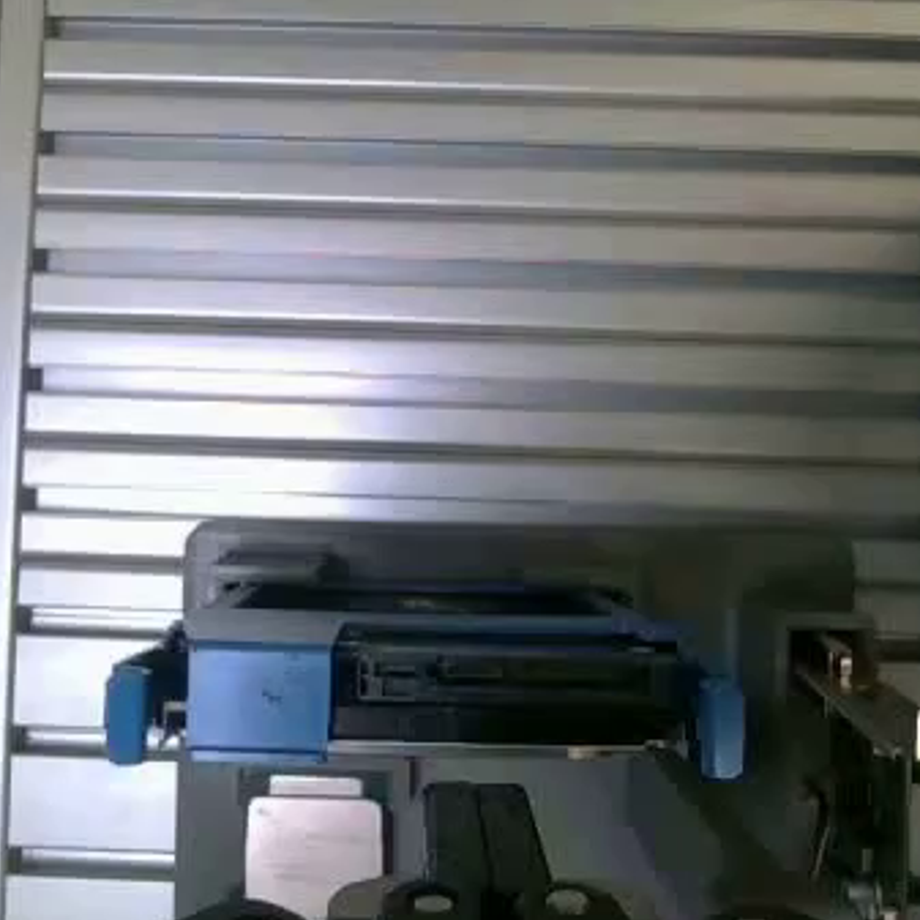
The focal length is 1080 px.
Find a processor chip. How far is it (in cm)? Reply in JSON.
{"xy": [312, 850], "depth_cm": 32.3}
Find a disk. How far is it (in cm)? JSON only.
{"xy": [432, 678], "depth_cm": 19.6}
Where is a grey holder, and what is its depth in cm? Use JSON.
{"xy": [514, 555], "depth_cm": 34.5}
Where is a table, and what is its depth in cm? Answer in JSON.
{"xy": [555, 143], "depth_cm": 35.5}
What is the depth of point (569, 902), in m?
0.113
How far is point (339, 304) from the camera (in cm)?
35.5
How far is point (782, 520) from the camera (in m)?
0.349
